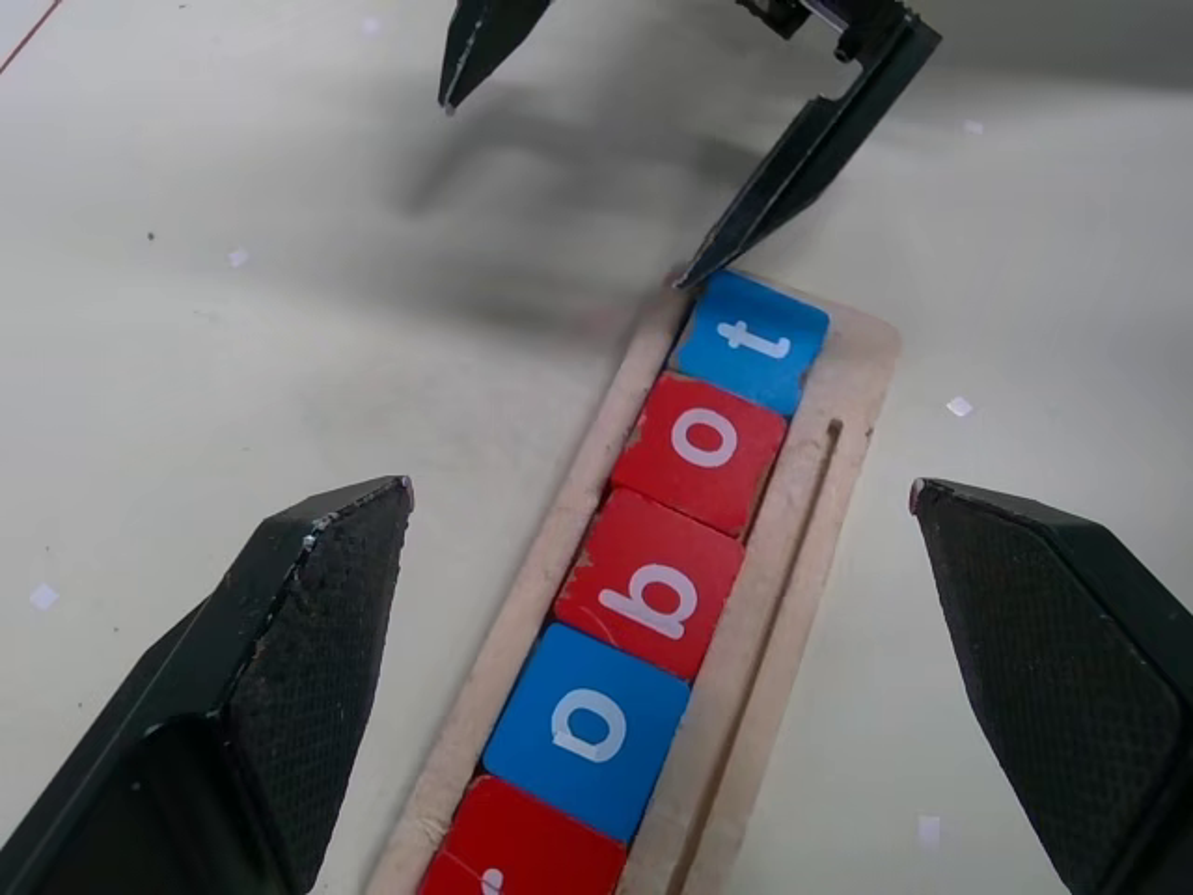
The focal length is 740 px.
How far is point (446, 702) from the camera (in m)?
0.150
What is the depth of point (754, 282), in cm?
19.0
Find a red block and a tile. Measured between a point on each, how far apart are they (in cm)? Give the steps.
Red block: pixel (653, 577), depth ≈ 15.6 cm
Tile: pixel (589, 718), depth ≈ 14.4 cm
Offset in the image plane ≈ 2.9 cm
Depth offset = 15.6 - 14.4 = 1.2 cm
Total distance = √(offset in the image plane² + depth offset²) = √(2.9² + 1.2²) = 3.1 cm
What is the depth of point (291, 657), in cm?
6.8
